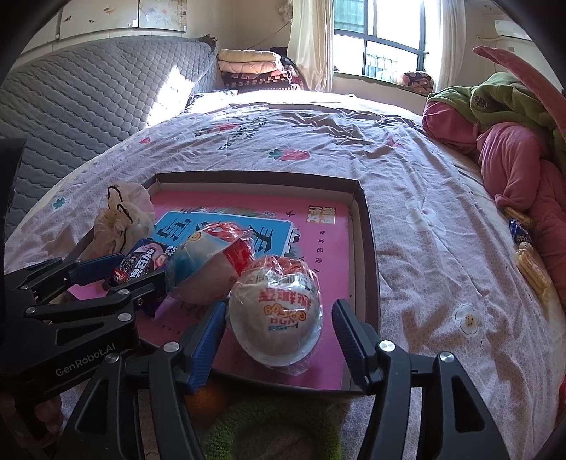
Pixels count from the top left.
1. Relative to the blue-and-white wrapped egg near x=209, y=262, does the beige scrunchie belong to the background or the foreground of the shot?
the background
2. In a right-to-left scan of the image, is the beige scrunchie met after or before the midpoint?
after
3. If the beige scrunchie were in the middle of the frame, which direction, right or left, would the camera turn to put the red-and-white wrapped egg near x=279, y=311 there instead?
right
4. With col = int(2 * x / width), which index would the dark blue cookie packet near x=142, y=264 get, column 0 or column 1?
column 0
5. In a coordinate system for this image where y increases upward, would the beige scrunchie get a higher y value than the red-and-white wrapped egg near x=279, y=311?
yes
